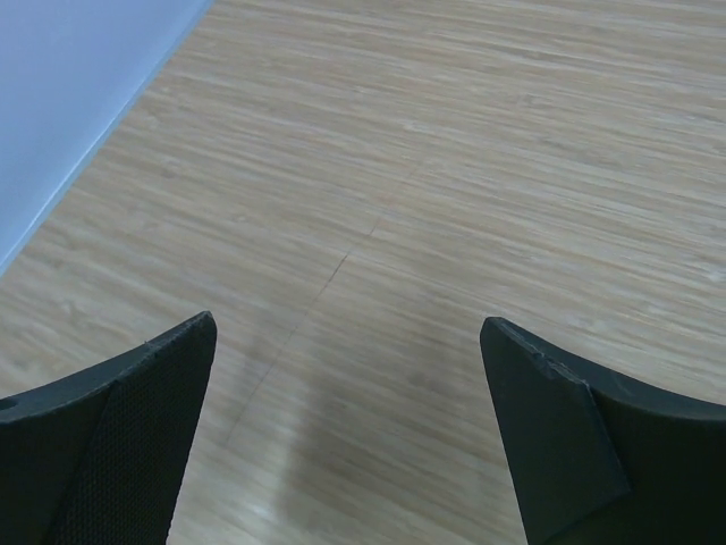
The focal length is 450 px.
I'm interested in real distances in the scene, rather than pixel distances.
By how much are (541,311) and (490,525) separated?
3.44 inches

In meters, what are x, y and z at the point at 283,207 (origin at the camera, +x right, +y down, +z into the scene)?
(-0.043, -0.036, 0.237)

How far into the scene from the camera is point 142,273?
0.23 metres

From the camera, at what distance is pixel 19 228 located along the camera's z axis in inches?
10.50

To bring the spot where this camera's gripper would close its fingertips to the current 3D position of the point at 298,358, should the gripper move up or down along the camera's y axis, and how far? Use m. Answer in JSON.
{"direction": "down", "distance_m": 0.019}

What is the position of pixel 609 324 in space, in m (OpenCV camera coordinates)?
(0.103, 0.021, 0.186)

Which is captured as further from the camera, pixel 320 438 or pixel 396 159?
pixel 396 159

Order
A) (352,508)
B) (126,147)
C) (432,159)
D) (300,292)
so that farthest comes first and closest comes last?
(126,147) > (432,159) > (300,292) > (352,508)

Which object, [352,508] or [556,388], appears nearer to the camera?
[556,388]

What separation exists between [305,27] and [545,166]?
18.7 cm

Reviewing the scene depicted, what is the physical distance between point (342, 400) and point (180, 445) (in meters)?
0.08

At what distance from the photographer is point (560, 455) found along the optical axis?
0.10 metres

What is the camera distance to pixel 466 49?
0.27 m

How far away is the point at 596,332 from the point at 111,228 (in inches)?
9.95

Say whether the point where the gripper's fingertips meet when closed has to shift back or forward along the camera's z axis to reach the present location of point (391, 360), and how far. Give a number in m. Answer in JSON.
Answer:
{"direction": "forward", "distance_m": 0.044}

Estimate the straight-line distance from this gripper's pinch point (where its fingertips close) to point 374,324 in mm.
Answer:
53

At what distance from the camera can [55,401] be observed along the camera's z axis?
0.256 ft

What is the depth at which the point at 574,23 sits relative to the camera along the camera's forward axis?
0.862 feet

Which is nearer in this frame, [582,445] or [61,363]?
[582,445]

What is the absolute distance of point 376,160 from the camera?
241 millimetres

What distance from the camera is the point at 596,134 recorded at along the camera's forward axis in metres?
0.23

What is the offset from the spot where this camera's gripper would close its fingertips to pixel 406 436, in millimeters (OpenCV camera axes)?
(21, 47, 30)

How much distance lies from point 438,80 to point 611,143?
0.10 m

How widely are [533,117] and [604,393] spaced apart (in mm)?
192

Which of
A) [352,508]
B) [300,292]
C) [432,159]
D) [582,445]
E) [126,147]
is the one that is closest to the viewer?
[582,445]

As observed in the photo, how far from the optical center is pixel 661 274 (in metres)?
0.19

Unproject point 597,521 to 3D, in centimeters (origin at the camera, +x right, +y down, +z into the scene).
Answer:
(4.4, 4.7, 8.4)
